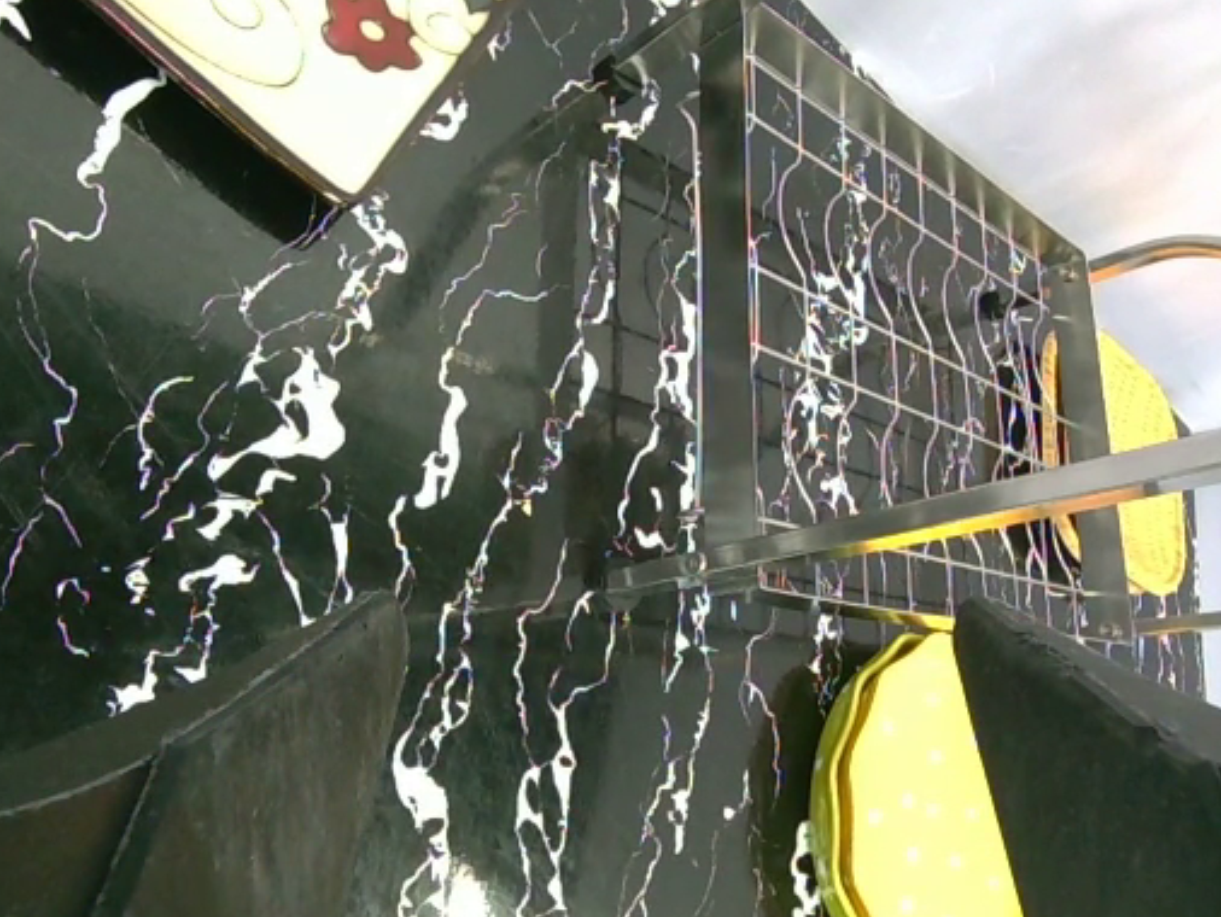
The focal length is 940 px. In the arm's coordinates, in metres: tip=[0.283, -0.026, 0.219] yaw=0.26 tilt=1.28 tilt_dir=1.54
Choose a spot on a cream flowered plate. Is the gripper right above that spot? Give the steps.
Cream flowered plate: at (317, 20)
Where the gripper would land: (225, 684)
Offset right in the picture ≈ -0.009 m (measured parallel to the ground, though from here the point appears right of the landing spot)
Offset up in the picture ≈ 0.242 m
Picture right, in the arm's axes = (cos(yaw), sin(yaw)) = (cos(0.26), sin(0.26)) = (0.966, 0.257)
Picture up, in the arm's axes = (-sin(yaw), cos(yaw)) = (-0.257, 0.966)
Move = offset right · picture right + offset up · picture up = -0.009 · (0.966, 0.257) + 0.242 · (-0.257, 0.966) = (-0.071, 0.231) m
New position = tip + move = (0.283, -0.026) + (-0.071, 0.231) = (0.212, 0.205) m
Length of the move = √((-0.071)² + 0.231²) = 0.242 m
Lined up (within 0.02 m)? 0.242 ≥ 0.02, so no
